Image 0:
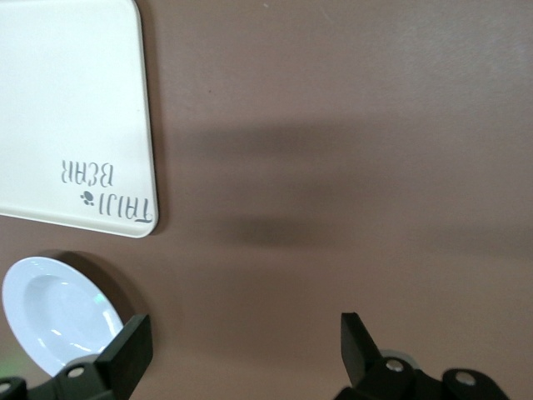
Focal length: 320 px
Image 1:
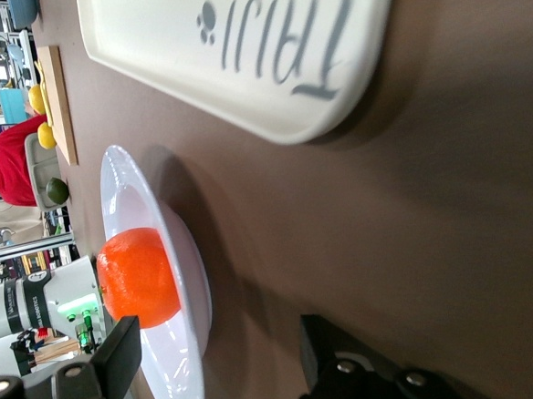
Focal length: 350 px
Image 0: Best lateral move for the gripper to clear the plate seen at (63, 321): right.
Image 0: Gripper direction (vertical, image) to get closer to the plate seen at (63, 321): down.
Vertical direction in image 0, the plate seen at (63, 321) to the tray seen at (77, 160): up.
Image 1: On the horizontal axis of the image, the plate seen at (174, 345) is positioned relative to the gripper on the left.
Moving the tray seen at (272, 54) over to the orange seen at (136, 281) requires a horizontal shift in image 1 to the left.
